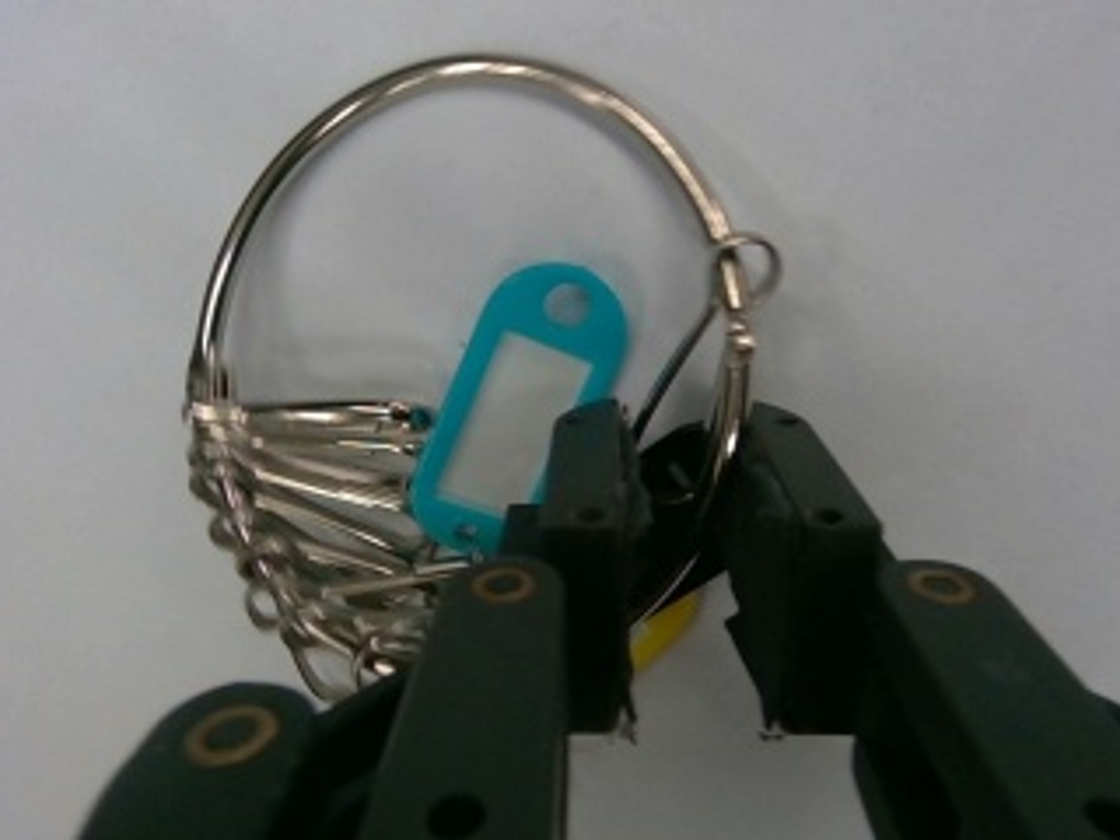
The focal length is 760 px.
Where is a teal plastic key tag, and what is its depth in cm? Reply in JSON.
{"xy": [547, 344], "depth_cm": 11.1}
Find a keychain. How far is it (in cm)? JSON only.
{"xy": [348, 484], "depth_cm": 12.2}
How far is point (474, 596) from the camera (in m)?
0.069
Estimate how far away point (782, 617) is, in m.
0.073
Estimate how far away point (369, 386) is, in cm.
12.5
